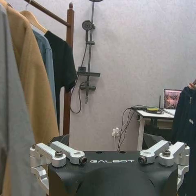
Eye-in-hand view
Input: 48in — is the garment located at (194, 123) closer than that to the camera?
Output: Yep.
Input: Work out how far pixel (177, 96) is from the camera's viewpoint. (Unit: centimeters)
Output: About 185.5cm.
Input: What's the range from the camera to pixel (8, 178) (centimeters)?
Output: About 47.3cm.
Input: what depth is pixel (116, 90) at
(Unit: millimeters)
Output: About 2041mm.
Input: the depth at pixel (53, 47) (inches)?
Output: About 30.1in.
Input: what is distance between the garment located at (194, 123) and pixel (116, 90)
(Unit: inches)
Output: About 46.3in.
